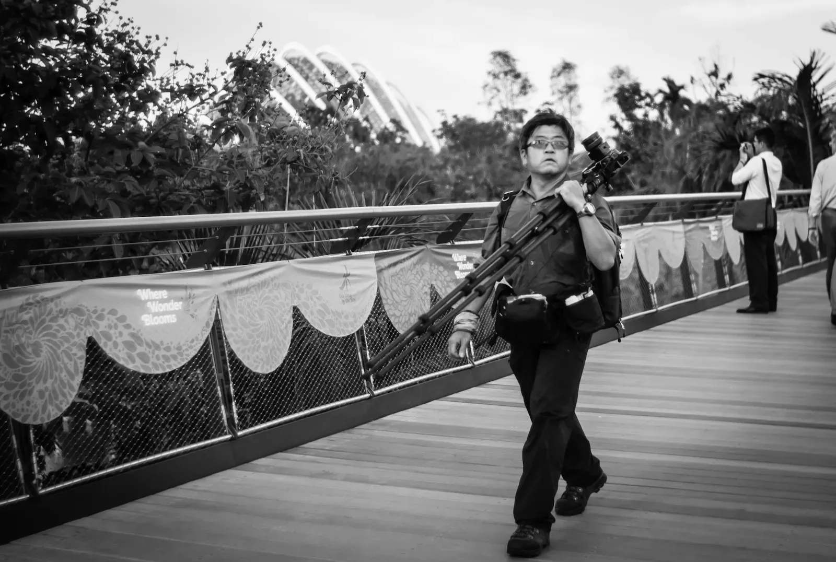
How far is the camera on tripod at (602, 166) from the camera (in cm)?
399.0
